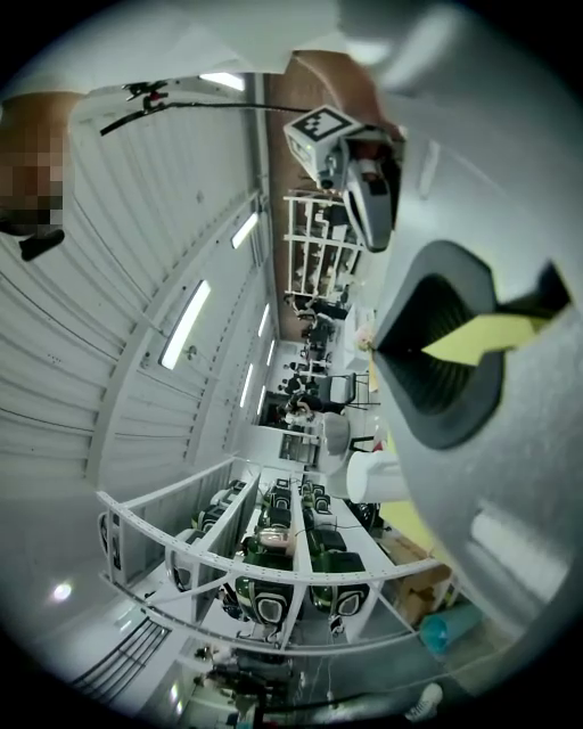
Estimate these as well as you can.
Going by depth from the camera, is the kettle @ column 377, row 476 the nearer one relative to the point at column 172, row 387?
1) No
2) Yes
2) Yes
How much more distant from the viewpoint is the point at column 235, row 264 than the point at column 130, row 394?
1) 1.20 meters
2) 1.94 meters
2) 1.94 meters
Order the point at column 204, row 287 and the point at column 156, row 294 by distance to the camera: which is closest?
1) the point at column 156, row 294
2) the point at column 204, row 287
1) the point at column 156, row 294
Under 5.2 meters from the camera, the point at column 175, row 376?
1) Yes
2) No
1) Yes
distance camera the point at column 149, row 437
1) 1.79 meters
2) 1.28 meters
1) 1.79 meters
